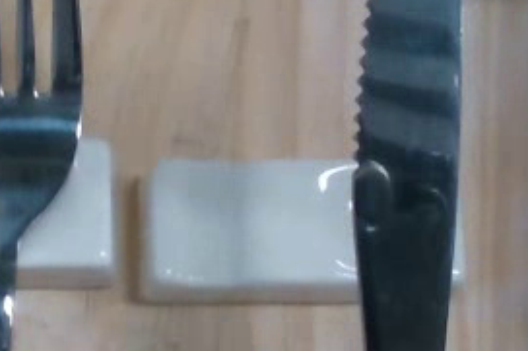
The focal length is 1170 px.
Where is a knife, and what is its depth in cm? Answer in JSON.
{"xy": [410, 66], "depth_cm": 16.8}
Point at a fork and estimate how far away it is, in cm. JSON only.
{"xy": [4, 144], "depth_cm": 26.5}
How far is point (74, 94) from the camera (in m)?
0.269
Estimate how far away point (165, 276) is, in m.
0.270
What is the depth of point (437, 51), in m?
0.166
